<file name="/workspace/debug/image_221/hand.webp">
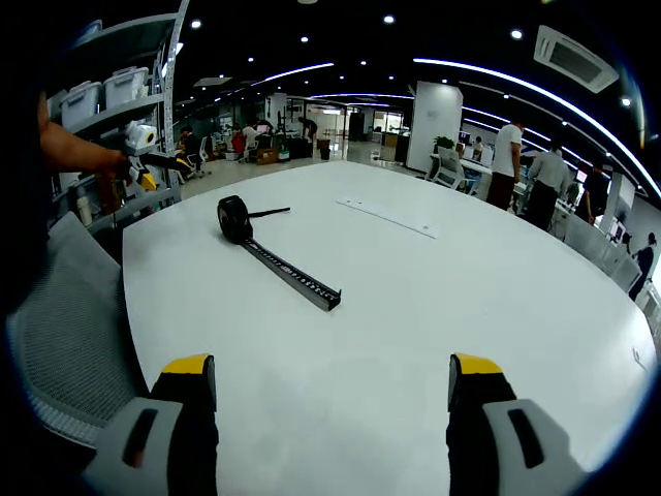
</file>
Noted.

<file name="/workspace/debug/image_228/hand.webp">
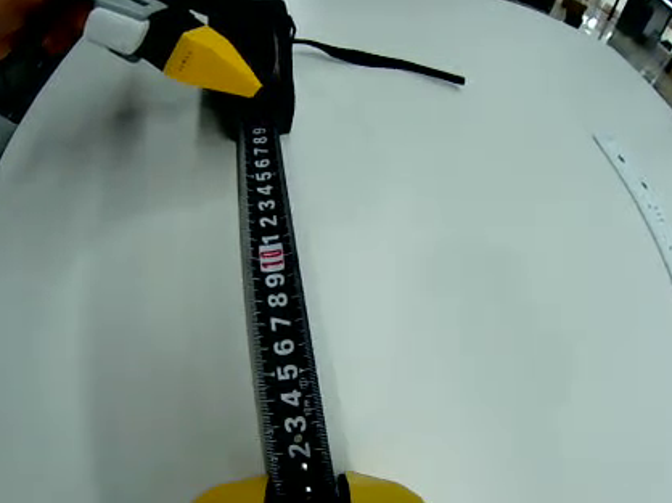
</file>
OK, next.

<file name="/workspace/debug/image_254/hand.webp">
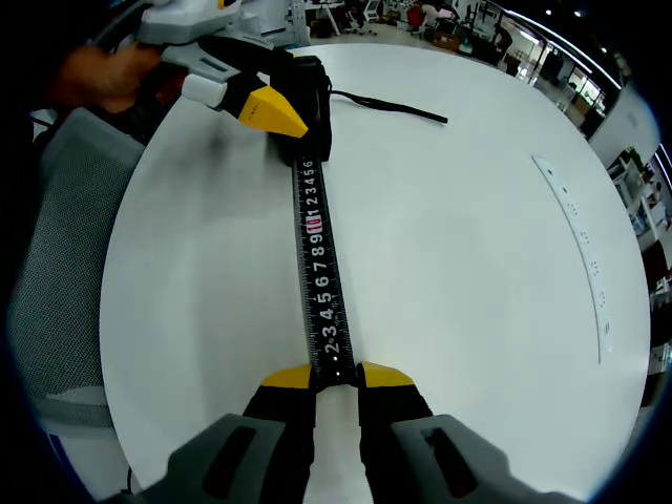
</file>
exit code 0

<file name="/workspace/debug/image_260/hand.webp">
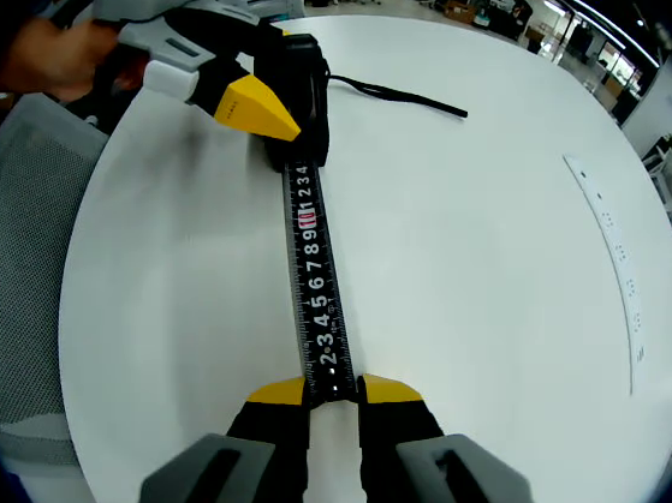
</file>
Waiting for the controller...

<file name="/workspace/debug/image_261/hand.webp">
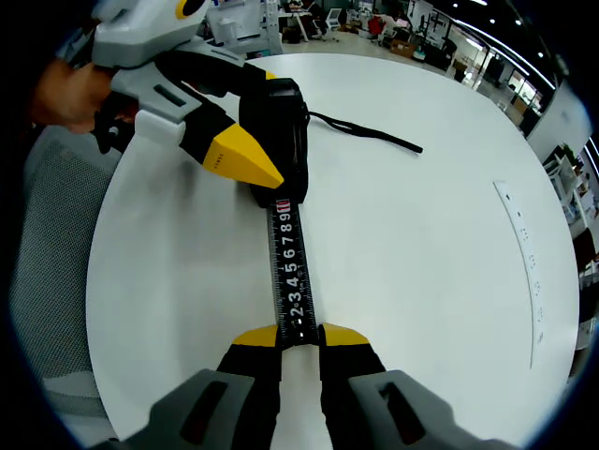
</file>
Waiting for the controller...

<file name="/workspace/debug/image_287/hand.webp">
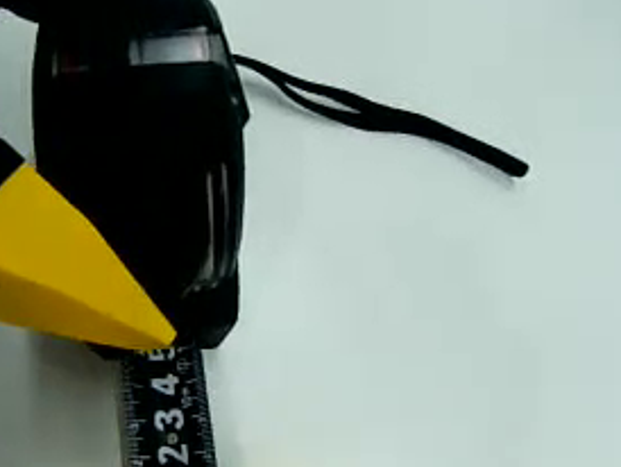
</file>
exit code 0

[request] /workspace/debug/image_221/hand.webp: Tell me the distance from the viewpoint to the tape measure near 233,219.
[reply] The camera is 39 cm from the tape measure near 233,219.
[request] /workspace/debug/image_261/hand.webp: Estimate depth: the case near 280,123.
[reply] Close to 11 cm.
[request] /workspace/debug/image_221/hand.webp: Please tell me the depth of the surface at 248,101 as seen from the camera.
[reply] It's 503 cm away.
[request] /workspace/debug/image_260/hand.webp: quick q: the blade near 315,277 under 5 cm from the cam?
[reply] No
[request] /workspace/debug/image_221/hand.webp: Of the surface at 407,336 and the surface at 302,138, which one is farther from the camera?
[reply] The surface at 302,138, it's more distant.
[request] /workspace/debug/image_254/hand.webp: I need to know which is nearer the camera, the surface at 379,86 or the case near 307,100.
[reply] The nearer one is the case near 307,100.
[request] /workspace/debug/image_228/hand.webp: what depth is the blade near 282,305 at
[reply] The blade near 282,305 sits about 13 cm away.
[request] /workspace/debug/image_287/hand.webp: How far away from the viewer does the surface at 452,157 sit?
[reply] It's 20 cm away.
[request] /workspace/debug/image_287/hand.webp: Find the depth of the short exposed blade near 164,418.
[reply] Approximately 11 cm.
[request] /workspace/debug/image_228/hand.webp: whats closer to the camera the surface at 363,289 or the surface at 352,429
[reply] The surface at 352,429.
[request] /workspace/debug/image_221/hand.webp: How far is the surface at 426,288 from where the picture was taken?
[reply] The surface at 426,288 sits about 33 cm away.
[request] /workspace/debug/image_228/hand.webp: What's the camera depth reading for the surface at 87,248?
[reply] Around 16 cm.
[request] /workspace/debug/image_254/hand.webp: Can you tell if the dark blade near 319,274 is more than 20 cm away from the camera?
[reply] No
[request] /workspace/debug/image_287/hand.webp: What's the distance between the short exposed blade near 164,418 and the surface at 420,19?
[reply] Estimated: 25 cm.
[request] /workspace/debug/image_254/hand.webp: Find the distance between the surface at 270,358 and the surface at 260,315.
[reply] They're about 3 cm apart.
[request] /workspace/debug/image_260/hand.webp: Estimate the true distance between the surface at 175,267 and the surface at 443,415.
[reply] Roughly 19 cm.
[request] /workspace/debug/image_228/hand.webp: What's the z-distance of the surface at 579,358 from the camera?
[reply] It's about 14 cm away.
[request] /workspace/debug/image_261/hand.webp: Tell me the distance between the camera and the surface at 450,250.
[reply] Around 14 cm.
